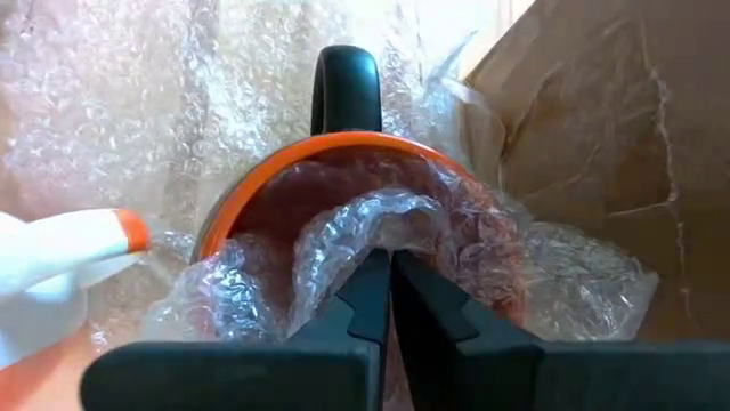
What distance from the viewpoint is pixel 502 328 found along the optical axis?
0.204 feet

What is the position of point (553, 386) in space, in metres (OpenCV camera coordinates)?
(0.019, 0.018, 0.037)

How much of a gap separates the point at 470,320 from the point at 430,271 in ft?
0.081

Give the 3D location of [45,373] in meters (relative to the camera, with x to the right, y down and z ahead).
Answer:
(-0.118, 0.062, 0.135)

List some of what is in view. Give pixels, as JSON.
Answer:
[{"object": "black handle", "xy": [346, 91]}]

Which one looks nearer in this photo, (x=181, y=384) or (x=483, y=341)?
(x=181, y=384)

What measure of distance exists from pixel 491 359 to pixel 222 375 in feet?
0.101

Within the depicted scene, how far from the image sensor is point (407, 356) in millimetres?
85

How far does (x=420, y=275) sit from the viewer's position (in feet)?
0.279

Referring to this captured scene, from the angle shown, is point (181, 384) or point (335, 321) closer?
point (181, 384)

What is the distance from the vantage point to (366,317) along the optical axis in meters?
0.065

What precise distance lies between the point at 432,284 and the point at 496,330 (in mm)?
20

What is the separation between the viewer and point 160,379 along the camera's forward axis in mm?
35

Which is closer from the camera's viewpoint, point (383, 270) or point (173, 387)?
point (173, 387)

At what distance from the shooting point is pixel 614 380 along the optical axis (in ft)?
0.121

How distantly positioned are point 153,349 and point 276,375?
0.012 m

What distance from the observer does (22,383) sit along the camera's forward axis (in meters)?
0.133

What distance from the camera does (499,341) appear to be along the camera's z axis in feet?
0.188
